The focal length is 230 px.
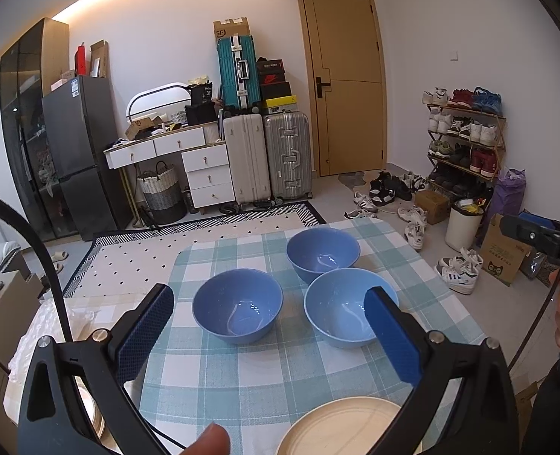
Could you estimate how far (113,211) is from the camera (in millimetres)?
1997

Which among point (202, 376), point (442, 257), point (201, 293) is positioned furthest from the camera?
point (442, 257)

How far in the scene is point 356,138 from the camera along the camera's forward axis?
2.806 metres

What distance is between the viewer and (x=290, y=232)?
0.926 m

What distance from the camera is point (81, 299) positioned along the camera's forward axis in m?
0.724

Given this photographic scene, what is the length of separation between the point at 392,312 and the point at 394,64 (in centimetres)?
329.1

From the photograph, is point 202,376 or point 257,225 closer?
point 202,376

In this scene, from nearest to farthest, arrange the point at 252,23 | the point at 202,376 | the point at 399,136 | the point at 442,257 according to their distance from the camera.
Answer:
the point at 202,376
the point at 442,257
the point at 252,23
the point at 399,136

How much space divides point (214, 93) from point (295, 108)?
88.2 centimetres

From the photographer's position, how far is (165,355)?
46.7 cm

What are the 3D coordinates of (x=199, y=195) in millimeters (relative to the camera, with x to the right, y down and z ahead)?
(-814, -324, 2223)

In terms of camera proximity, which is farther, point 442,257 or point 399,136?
point 399,136

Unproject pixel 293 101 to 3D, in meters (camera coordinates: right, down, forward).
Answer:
(0.142, -1.243, 2.037)

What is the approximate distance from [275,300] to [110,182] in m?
2.355

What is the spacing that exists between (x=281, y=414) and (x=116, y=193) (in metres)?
2.585

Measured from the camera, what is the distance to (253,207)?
242.8cm

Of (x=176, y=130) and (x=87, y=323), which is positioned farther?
(x=176, y=130)

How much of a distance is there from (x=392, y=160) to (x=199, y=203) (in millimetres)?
2627

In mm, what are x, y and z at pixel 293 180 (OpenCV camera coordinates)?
(136, -478, 2327)

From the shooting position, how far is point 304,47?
2.073m

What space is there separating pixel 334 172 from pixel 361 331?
2.729 metres

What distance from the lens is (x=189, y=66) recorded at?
6.163 ft

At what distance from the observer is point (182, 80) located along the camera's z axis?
6.358ft
